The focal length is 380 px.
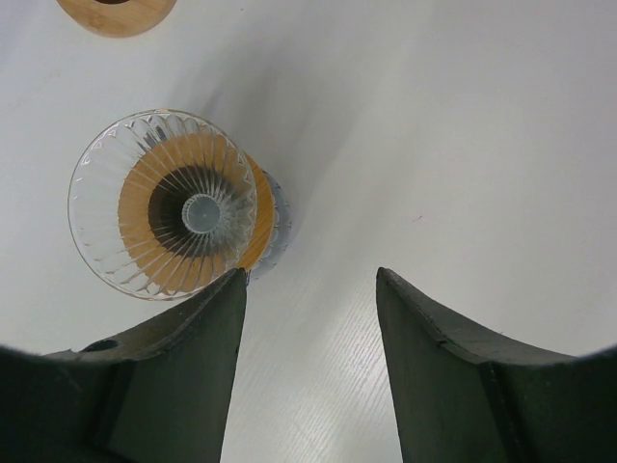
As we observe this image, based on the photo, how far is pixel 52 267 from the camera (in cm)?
34.2

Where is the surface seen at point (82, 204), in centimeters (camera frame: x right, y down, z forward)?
(-11.9, -1.6, 19.3)

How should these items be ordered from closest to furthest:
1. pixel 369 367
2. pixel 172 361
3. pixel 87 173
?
pixel 172 361
pixel 87 173
pixel 369 367

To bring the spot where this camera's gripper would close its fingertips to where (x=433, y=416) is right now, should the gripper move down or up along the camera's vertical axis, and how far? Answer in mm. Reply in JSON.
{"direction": "down", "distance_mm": 22}

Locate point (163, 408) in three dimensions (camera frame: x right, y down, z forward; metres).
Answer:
(-0.028, 0.032, 0.069)

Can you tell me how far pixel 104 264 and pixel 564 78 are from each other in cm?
40.6

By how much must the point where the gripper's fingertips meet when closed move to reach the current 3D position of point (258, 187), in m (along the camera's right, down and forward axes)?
(-0.033, -0.047, 0.093)

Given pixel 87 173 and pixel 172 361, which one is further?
pixel 87 173

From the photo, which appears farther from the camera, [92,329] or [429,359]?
[92,329]

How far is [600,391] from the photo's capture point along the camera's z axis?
0.038 m

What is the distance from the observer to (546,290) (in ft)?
1.100

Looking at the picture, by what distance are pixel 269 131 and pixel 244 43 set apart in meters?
0.088

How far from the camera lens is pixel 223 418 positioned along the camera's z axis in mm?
113

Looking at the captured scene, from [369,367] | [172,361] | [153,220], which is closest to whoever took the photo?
[172,361]

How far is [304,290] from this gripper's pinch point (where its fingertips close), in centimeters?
19.1

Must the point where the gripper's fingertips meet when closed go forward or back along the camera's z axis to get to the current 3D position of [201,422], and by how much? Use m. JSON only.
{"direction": "back", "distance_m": 0.058}

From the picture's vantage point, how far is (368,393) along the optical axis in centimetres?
33.3

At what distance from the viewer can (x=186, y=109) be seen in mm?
347

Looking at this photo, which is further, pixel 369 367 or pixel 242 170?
pixel 369 367

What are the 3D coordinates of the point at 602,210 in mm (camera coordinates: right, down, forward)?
(263, -21, 338)

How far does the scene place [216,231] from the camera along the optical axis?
0.247 metres

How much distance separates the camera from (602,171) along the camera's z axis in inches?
13.40

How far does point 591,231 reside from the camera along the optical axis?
338 millimetres

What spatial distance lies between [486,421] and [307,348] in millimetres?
287

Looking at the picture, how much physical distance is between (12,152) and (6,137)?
0.052 feet

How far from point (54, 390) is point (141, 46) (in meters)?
0.386

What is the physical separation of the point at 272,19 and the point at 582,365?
0.385 meters
